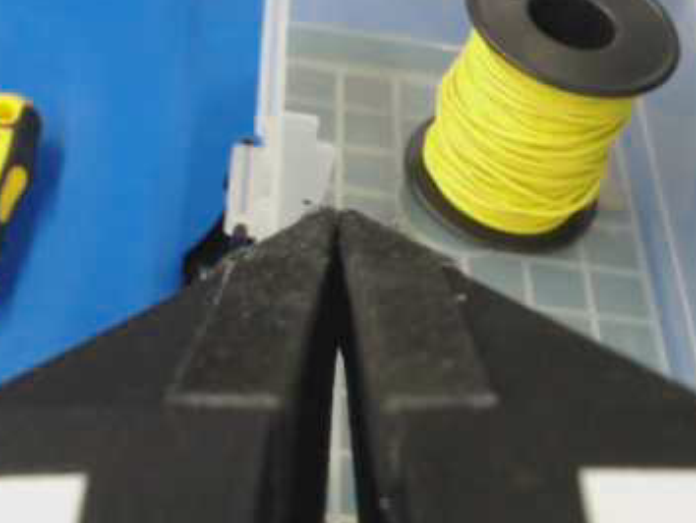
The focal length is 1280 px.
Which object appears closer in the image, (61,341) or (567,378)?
(567,378)

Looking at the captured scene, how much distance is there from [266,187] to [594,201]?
14.6 centimetres

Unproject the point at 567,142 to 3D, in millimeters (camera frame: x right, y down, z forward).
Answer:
(75, -41, 439)

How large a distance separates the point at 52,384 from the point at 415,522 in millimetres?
36

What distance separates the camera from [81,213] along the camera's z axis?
45.0 centimetres

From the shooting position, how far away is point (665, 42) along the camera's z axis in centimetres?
44.1

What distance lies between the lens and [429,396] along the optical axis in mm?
101

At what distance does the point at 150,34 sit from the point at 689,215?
0.225 meters

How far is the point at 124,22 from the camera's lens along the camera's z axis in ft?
1.706

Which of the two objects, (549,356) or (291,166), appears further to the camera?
(291,166)

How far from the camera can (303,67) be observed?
1.703 ft

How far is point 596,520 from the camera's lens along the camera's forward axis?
0.083 metres

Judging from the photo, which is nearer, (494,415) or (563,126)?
(494,415)

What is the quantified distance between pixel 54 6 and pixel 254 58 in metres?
0.084

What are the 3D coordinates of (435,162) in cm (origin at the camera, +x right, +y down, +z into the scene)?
(3.3, -3.7, 47.8)

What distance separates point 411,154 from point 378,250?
1.147ft

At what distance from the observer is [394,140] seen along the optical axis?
0.503 m

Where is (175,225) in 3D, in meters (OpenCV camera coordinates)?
(-0.061, -0.013, 0.455)

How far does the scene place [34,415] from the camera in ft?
0.317

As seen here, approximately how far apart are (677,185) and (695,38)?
0.059m

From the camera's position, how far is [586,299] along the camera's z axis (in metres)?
0.472
